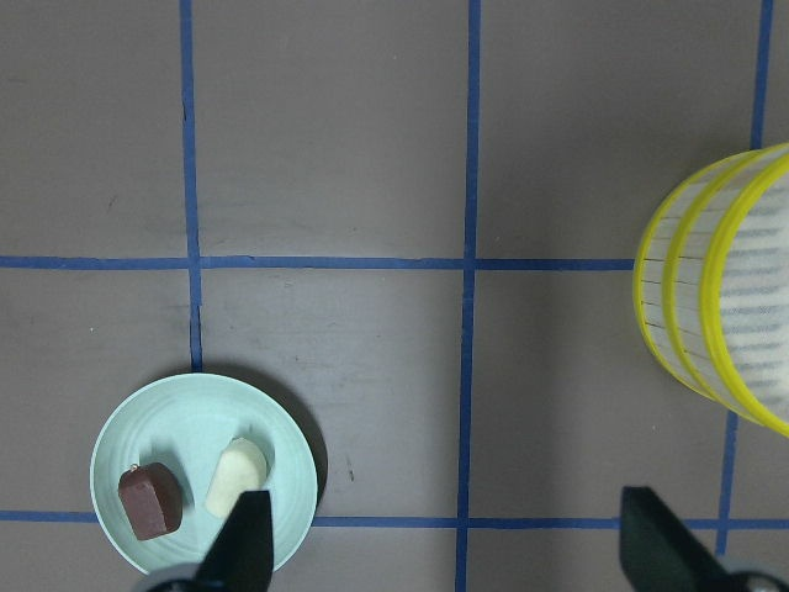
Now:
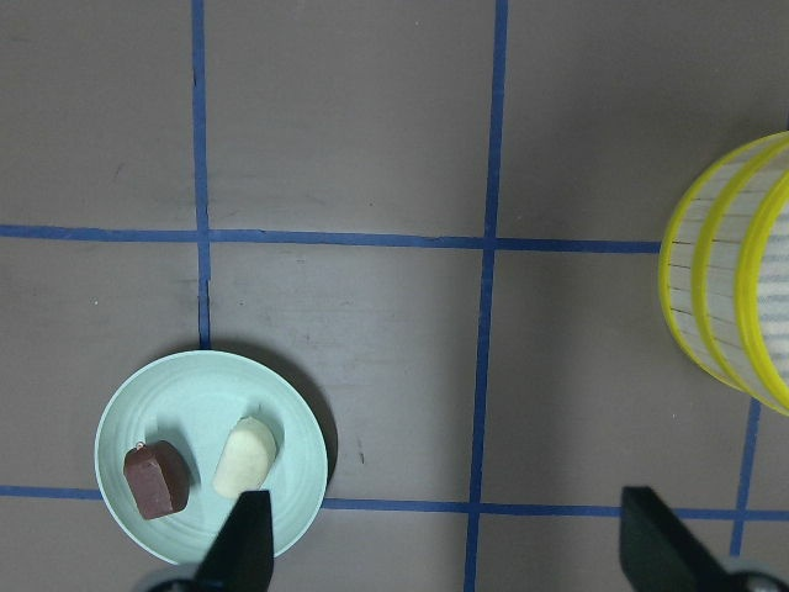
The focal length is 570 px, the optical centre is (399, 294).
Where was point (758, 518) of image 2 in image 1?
[740, 527]
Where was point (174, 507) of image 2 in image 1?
[168, 528]
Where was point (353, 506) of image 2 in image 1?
[343, 523]
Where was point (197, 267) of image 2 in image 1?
[189, 292]
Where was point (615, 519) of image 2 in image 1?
[603, 530]
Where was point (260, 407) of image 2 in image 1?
[251, 428]
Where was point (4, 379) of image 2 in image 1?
[2, 405]
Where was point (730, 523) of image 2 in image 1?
[714, 532]
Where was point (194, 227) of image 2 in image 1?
[185, 255]
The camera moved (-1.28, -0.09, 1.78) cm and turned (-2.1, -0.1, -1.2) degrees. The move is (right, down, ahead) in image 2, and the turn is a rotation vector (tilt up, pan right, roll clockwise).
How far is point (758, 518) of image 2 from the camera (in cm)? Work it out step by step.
Match in image 1: (740, 527)
Lens distortion: small
Without the rotation = (740, 527) rotated by (2.1, 0.1, 1.2) degrees = (732, 510)
Disparity in x = 732 − 758 = -26 px
Pixels from centre = 732 − 399 = 333 px
Depth = (focal length × move right − pixels from centre × move ahead) / disparity = (570 × (-1.28) − 333 × 1.78) / (-26) = (-729.6 − 592.74) / (-26) = -1322.34 / (-26) = 50.9 cm
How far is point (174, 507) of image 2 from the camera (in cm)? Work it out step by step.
Match in image 1: (168, 528)
Lens distortion: small
Without the rotation = (168, 528) rotated by (2.1, 0.1, 1.2) degrees = (168, 499)
Disparity in y = 499 − 507 = -8 px, too small to triangulate
Depth ≈ 47.0 cm
